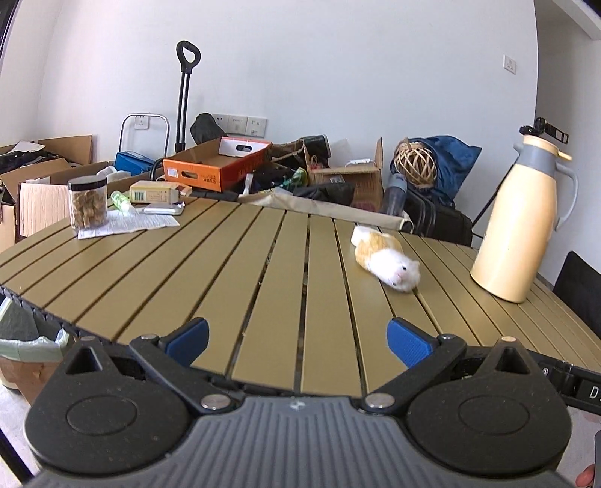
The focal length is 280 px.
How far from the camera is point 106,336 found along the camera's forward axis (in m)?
0.22

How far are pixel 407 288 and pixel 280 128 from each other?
99.6 centimetres

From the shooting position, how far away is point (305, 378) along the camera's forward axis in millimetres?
231

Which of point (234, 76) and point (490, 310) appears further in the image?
point (234, 76)

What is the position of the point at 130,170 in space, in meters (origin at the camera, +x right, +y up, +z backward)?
(-0.760, 0.363, -1.069)

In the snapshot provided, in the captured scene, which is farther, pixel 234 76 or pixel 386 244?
pixel 234 76

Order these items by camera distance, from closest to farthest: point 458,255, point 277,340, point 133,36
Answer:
point 277,340 → point 458,255 → point 133,36

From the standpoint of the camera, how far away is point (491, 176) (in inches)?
45.68

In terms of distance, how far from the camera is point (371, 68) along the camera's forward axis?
40.50 inches

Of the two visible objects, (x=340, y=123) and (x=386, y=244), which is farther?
(x=340, y=123)

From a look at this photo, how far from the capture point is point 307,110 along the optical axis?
1.12 metres

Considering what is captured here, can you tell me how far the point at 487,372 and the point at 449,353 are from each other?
0.65 inches

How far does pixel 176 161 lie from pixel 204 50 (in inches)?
28.48

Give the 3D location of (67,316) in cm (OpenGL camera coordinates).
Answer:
(-25.5, -7.3, -22.3)

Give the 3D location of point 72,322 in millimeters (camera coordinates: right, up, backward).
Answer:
(-242, -77, -219)

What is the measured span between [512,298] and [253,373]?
48.3cm

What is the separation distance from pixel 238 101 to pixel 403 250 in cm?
98.9

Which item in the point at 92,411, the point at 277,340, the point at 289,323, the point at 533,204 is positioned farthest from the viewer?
the point at 533,204

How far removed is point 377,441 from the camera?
0.05 meters

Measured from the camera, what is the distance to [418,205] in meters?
0.74

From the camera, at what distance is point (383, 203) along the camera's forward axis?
0.84 m

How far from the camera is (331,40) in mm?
986

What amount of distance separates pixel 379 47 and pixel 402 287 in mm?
1153
